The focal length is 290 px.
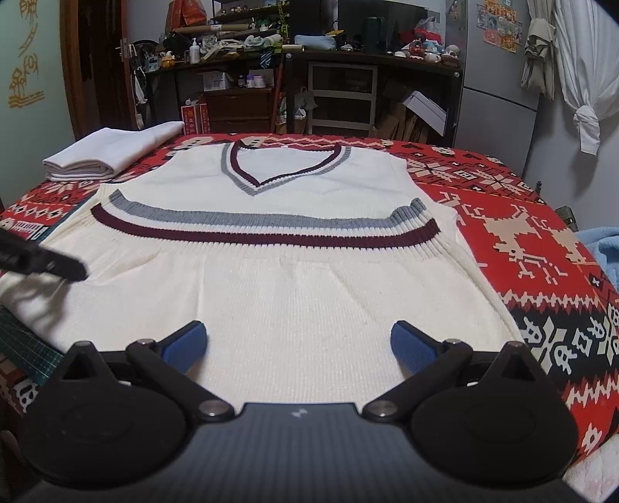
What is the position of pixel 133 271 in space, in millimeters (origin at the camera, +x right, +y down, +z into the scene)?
(-128, 13, 197)

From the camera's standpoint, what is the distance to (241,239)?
0.745 feet

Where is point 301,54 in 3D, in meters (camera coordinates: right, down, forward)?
(0.019, -1.084, 1.284)

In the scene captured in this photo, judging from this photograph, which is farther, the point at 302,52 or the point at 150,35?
the point at 150,35

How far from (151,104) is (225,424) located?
7.673 ft

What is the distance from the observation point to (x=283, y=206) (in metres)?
0.27

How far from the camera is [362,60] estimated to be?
50.14 inches

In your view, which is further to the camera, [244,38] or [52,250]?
[244,38]

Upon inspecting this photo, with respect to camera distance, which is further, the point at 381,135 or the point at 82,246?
the point at 381,135

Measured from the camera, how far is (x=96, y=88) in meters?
1.96

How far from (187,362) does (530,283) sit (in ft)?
0.87

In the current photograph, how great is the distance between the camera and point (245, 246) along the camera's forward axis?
218 millimetres

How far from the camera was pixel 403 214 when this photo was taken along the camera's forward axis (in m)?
0.23

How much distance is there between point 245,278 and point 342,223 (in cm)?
9.7

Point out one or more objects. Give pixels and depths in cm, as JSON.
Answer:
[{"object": "red patterned cover", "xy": [541, 240], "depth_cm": 24.4}, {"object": "vest", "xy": [301, 294], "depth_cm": 17.8}]

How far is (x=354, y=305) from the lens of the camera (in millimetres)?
170

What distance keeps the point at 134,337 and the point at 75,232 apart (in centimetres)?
18.2

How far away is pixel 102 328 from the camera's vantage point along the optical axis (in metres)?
0.15
